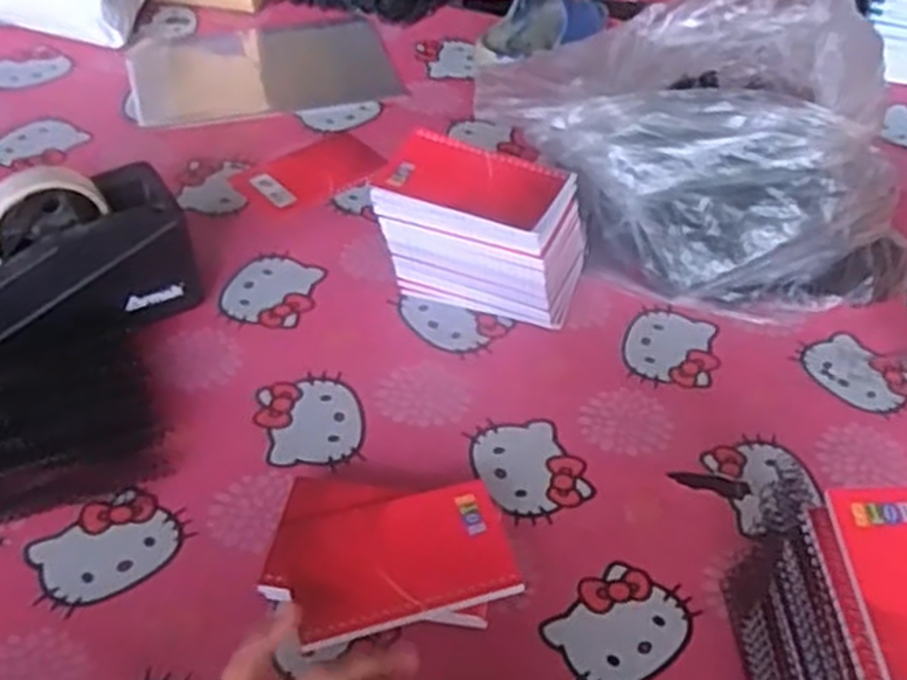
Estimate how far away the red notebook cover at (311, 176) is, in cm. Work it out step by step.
Endpoints: (256, 196), (369, 146)
Physical size ~ 11.1 cm
Apparent size = sqrt((369 - 256)**2 + (196 - 146)**2) = 124 px
Focal length ~ 930 px
Distance from the camera = focal length * physical size / apparent size = 930 * 11.1 / 124 = 83.2 cm
